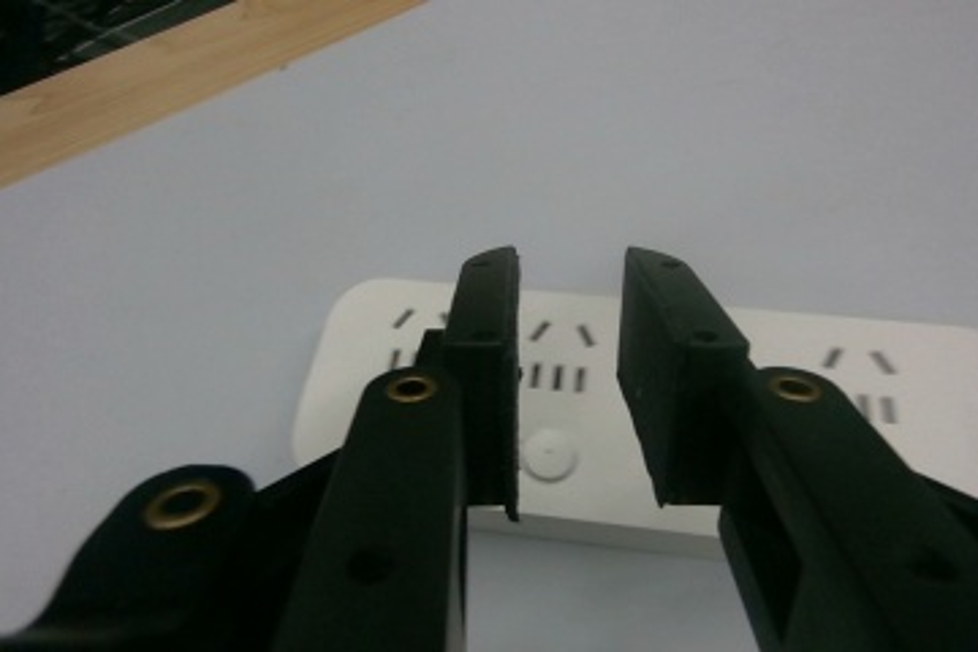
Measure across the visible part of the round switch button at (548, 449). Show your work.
Actual span ~ 1.5 cm
Opposite edges: (548, 427), (548, 482)
Span in pixels = 482 - 427 = 55 px
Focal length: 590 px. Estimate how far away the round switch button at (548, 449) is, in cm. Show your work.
Depth = focal length * actual span / span in pixels = 590 * 1.5 / 55 = 16.1 cm
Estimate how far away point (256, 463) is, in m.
0.19
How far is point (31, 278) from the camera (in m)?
0.24
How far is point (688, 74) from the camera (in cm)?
27.0
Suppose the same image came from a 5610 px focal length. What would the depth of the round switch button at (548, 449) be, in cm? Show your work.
Depth = focal length * actual span / span in pixels = 5610 * 1.5 / 55 = 153.0 cm
